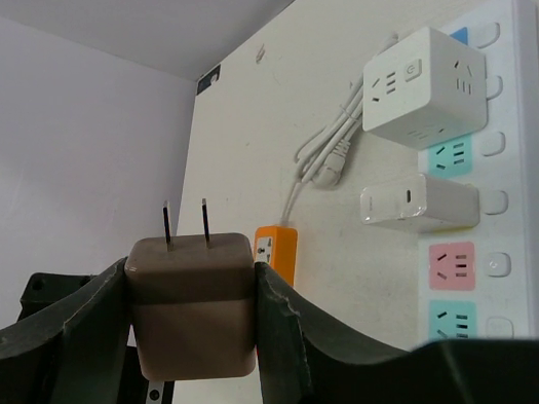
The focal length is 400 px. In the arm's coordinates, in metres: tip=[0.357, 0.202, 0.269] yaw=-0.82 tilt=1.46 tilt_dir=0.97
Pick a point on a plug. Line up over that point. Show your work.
Plug: at (420, 204)
Where the gripper would land: (530, 326)
Offset right in the image ≈ -0.012 m
Offset up in the image ≈ 0.074 m
Image right, in the arm's axes = (cos(yaw), sin(yaw)) = (cos(-0.82), sin(-0.82)) = (0.682, -0.731)
Image up, in the arm's axes = (-sin(yaw), cos(yaw)) = (0.731, 0.682)
Move = offset right × image right + offset up × image up = -0.012 × (0.682, -0.731) + 0.074 × (0.731, 0.682) = (0.046, 0.059) m
New position = tip + move = (0.357, 0.202) + (0.046, 0.059) = (0.403, 0.261) m
Distance to move = √(0.046² + 0.059²) = 0.075 m
Lined up already (within 0.02 m)? 0.075 ≥ 0.02, so no
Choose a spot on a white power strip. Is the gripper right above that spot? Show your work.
White power strip: at (479, 287)
Where the gripper would land: (530, 326)
Offset right in the image ≈ -0.022 m
Offset up in the image ≈ 0.030 m
Image right, in the arm's axes = (cos(yaw), sin(yaw)) = (cos(-0.82), sin(-0.82)) = (0.682, -0.731)
Image up, in the arm's axes = (-sin(yaw), cos(yaw)) = (0.731, 0.682)
Move = offset right × image right + offset up × image up = -0.022 × (0.682, -0.731) + 0.030 × (0.731, 0.682) = (0.007, 0.037) m
New position = tip + move = (0.357, 0.202) + (0.007, 0.037) = (0.364, 0.239) m
Distance to move = √(0.007² + 0.037²) = 0.038 m
Lined up (within 0.02 m)? 0.038 ≥ 0.02, so no
